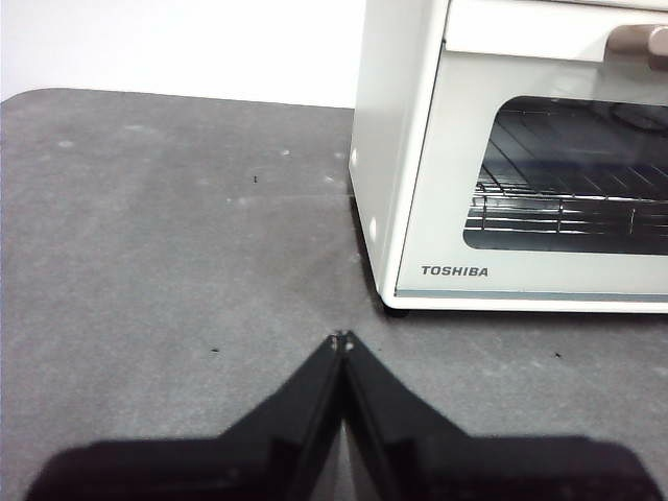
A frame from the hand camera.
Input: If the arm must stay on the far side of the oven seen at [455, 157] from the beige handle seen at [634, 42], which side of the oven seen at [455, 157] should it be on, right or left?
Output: Left
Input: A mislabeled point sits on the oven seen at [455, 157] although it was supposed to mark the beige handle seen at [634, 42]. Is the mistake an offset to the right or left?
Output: Left
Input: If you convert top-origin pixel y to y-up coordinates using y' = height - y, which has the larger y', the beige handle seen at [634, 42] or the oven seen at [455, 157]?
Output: The beige handle
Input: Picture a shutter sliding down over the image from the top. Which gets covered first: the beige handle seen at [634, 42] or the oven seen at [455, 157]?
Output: The beige handle
